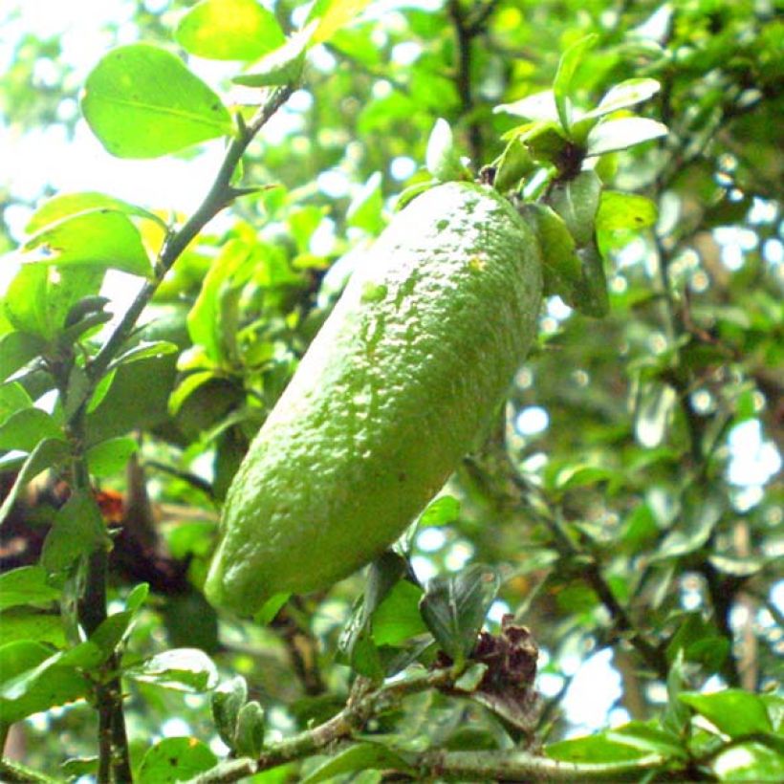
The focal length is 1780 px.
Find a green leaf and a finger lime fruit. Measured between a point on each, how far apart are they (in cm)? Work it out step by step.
Green leaf: at (150, 103), depth ≈ 28.6 cm
Finger lime fruit: at (384, 397), depth ≈ 25.5 cm
Difference across the image ≈ 6.0 cm
Depth difference = 28.6 - 25.5 = 3.1 cm
Straight-line distance = √(difference across the image² + depth difference²) = √(6.0² + 3.1²) = 6.8 cm
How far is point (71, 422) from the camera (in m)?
0.29
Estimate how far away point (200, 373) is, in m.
0.36
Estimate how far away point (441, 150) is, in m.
0.30
